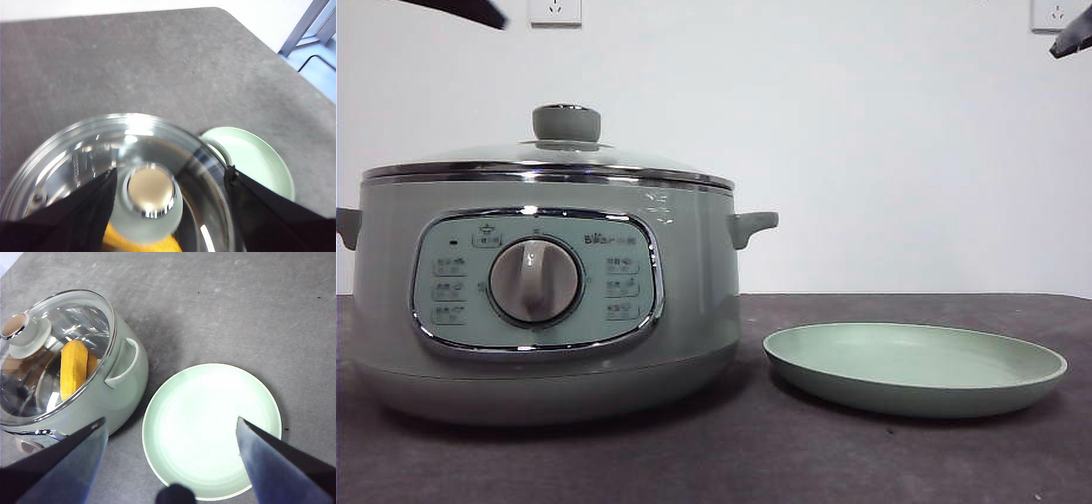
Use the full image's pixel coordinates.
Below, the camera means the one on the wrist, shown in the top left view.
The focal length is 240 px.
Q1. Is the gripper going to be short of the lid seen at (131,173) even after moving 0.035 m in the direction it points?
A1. Yes

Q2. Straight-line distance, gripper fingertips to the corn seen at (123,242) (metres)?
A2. 0.104 m

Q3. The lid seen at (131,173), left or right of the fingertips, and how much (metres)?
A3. 0.035 m left

